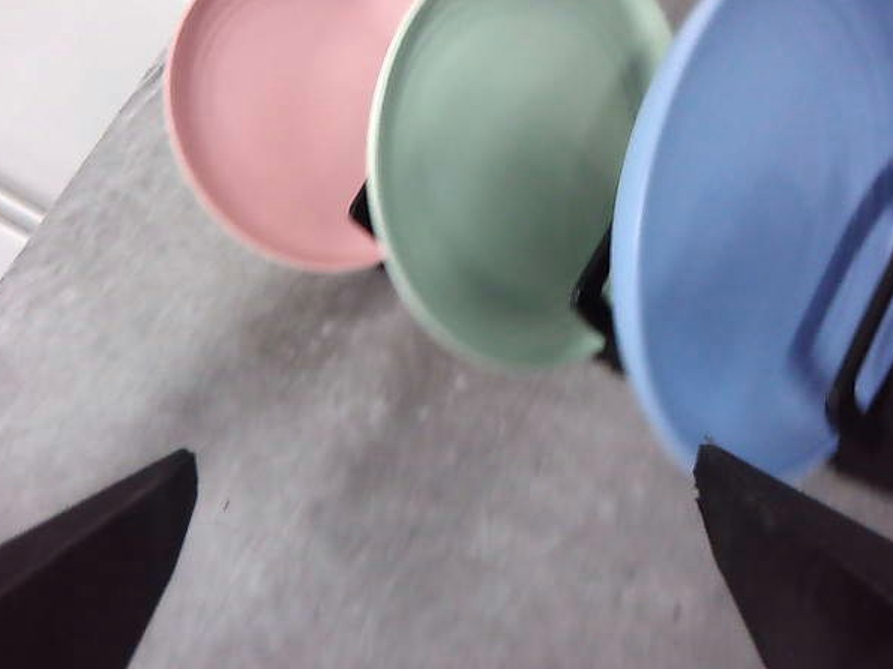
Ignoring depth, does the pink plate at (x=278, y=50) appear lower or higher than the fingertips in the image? In the image, the pink plate at (x=278, y=50) appears higher than the fingertips.
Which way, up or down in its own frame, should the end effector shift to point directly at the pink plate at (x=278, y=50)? For pointing at the pink plate at (x=278, y=50), the required vertical shift in gripper coordinates is up.
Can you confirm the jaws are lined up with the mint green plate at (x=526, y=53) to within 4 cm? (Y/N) N
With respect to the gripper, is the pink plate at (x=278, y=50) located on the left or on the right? From what I can see, left.
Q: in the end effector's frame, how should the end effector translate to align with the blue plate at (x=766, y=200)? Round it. Slide 13 cm to the right and 1 cm up.
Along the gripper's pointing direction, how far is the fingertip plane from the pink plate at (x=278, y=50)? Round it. Roughly 36 cm.
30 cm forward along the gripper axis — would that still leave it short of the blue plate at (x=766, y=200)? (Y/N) N
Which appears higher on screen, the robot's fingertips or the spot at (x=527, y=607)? The robot's fingertips are higher in the picture.
